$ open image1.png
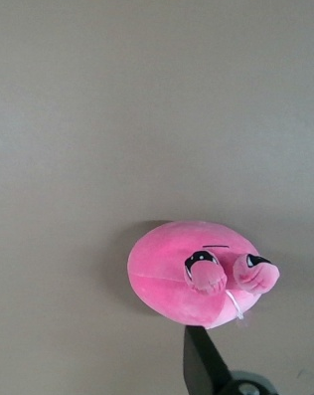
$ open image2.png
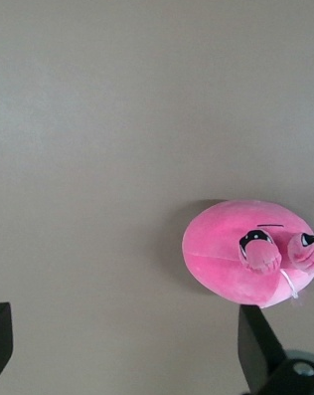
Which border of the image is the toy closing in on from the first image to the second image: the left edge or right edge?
right edge
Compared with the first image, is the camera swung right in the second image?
no
